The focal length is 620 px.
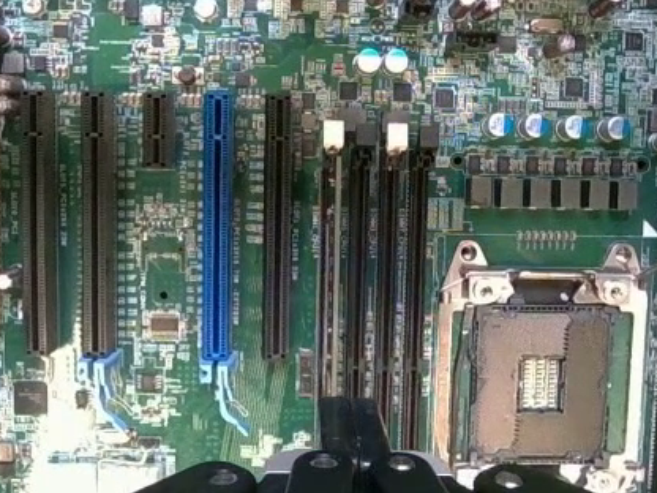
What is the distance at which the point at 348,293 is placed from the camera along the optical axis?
0.219 metres

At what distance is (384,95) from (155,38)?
0.266 ft

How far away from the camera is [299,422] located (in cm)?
22.4

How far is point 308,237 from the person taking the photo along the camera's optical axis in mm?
218

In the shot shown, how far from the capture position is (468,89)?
0.711 ft

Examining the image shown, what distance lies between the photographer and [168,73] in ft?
0.688

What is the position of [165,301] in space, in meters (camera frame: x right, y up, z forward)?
(-0.058, -0.019, 0.217)

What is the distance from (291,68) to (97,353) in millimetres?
118

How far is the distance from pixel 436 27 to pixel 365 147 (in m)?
0.051

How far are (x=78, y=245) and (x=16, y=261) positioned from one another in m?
0.022

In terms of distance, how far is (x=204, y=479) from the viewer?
3.97 inches

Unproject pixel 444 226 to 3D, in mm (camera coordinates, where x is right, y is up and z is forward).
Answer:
(41, 7, 220)

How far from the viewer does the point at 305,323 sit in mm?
221

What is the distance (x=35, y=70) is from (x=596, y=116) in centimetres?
19.5

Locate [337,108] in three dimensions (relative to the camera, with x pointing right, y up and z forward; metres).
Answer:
(0.003, 0.048, 0.215)

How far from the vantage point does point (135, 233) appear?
21.4 cm

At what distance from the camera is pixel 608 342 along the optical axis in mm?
227

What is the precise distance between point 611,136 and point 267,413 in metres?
0.153
